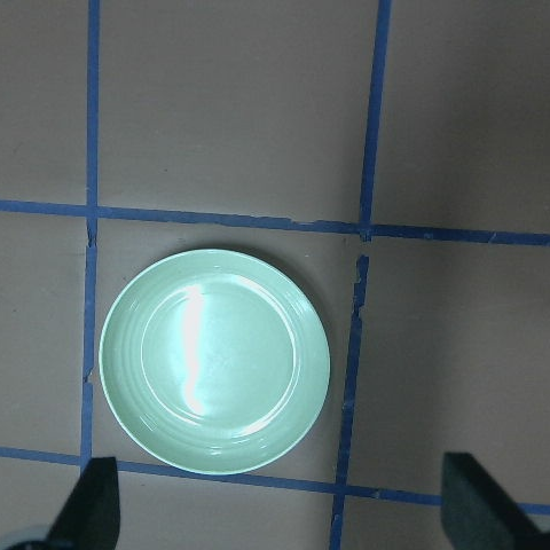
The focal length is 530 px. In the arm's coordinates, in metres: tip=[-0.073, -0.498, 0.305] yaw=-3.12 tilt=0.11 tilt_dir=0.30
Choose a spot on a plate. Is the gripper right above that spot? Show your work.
Plate: at (214, 361)
Spot straight below the gripper: (284, 294)
Gap right in the image ~ -0.063 m
Gap up in the image ~ -0.063 m
Image right, in the arm's axes = (cos(yaw), sin(yaw)) = (cos(-3.12), sin(-3.12)) = (-1.000, -0.022)
Image up, in the arm's axes = (-sin(yaw), cos(yaw)) = (0.022, -1.000)
Move = gap right * image right + gap up * image up = -0.063 * (-1.000, -0.022) + (-0.063) * (0.022, -1.000) = (0.062, 0.064) m
Target = tip + move = (-0.073, -0.498) + (0.062, 0.064) = (-0.011, -0.434) m
Distance to move = sqrt(0.062**2 + 0.064**2) = 0.089 m
Lined up (within 0.02 m)? 0.089 >= 0.02, so no
